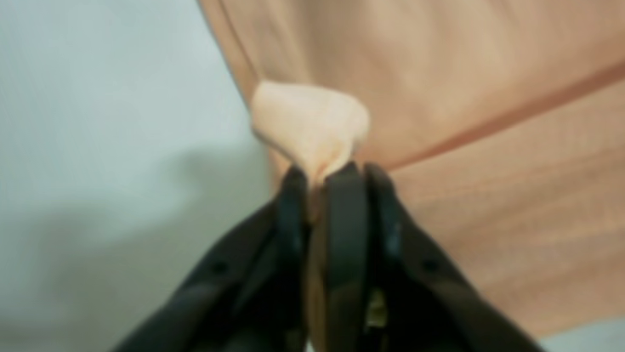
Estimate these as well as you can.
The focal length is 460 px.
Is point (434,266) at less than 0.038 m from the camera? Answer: No
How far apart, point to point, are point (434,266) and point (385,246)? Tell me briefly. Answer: The vector from point (434,266) to point (385,246) has a length of 0.010 m.
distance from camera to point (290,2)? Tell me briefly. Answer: Relative to the camera, point (290,2) sits at a depth of 0.176 m.
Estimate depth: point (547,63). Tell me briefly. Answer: Point (547,63) sits 0.136 m from the camera.
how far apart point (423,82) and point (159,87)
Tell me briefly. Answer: In the real scene, point (423,82) and point (159,87) are separated by 0.121 m, point to point.
